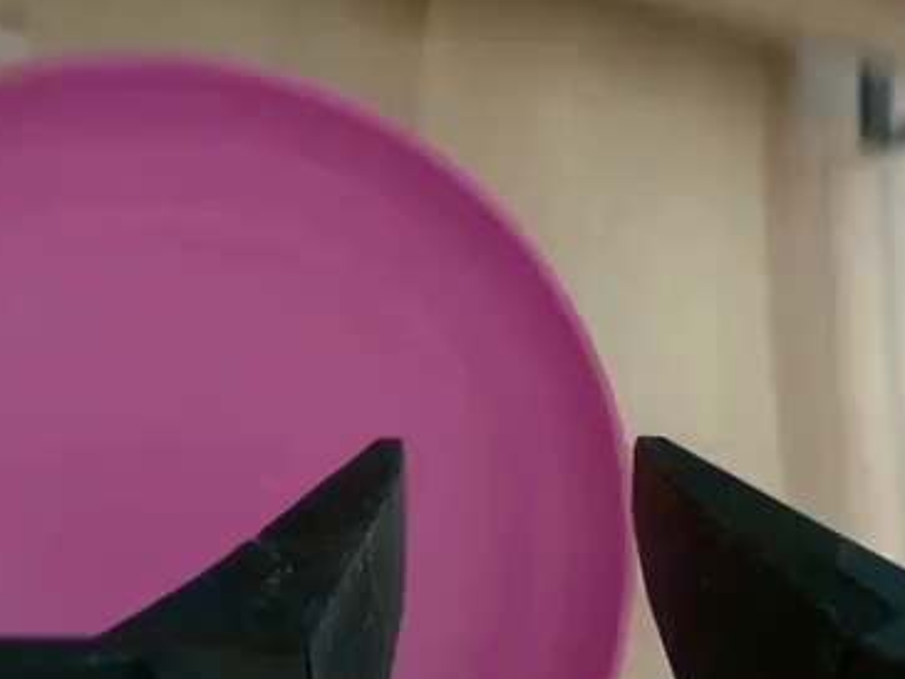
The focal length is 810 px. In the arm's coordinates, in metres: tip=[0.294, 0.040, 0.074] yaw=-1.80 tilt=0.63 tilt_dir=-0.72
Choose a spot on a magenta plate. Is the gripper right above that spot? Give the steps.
Magenta plate: at (75, 303)
Where the gripper would land: (372, 472)
Gap right in the picture ≈ -0.069 m
Gap up in the picture ≈ 0.036 m
Picture right, in the arm's axes = (cos(yaw), sin(yaw)) = (cos(-1.80), sin(-1.80)) = (-0.227, -0.974)
Picture up, in the arm's axes = (-sin(yaw), cos(yaw)) = (0.974, -0.227)
Move = gap right × picture right + gap up × picture up = -0.069 × (-0.227, -0.974) + 0.036 × (0.974, -0.227) = (0.051, 0.059) m
Target = tip + move = (0.294, 0.040) + (0.051, 0.059) = (0.345, 0.099) m
Distance to move = √(0.051² + 0.059²) = 0.078 m
Lined up (within 0.02 m)? 0.078 ≥ 0.02, so no
